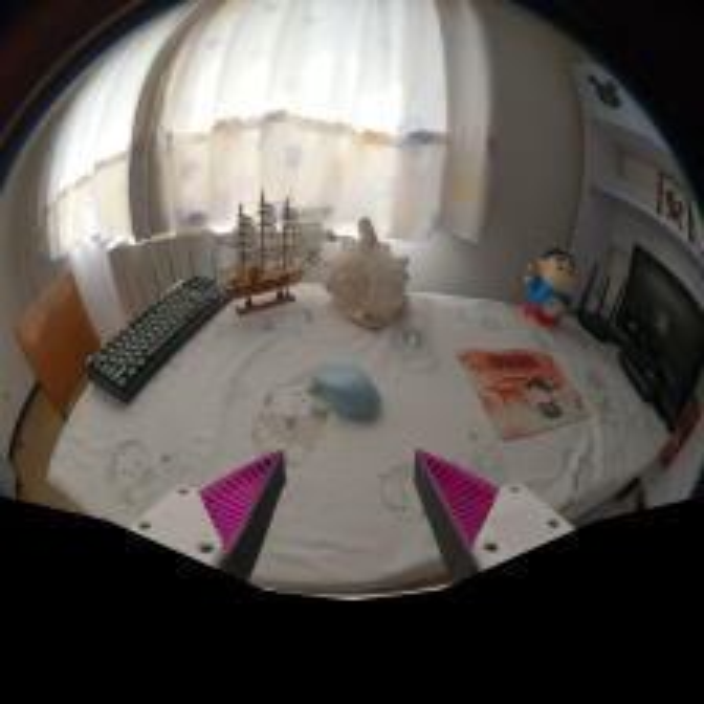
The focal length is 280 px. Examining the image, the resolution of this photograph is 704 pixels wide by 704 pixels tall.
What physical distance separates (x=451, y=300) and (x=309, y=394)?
0.461m

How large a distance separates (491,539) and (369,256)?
1.620ft

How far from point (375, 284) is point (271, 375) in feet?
0.814

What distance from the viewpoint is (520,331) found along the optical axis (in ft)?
1.894

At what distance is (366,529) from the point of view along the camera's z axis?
0.230 meters

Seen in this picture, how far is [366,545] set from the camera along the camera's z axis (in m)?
0.216

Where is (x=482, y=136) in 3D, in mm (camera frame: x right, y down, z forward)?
(366, -601, 518)

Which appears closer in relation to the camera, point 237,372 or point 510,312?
point 237,372

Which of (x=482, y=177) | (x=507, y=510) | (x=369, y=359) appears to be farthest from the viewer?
(x=482, y=177)

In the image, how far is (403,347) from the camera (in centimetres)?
48.0

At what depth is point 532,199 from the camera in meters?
0.682

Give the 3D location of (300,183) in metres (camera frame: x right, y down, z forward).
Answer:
(-0.148, -0.475, 0.669)

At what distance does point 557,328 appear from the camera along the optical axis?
0.621 meters

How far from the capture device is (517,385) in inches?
16.68

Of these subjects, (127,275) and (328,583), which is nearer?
(328,583)

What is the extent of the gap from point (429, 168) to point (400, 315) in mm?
399

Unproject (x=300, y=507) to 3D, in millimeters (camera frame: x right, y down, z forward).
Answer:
(-53, 159, 242)

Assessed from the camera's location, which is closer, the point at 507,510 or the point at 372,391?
the point at 507,510

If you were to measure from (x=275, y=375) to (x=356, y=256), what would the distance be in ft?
0.902

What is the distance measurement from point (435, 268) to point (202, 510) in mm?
913

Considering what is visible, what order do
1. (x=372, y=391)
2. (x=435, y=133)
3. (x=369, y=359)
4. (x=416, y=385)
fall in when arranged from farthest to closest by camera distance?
(x=435, y=133), (x=369, y=359), (x=416, y=385), (x=372, y=391)

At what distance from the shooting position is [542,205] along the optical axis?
69.0cm

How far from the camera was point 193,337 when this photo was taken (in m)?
0.430
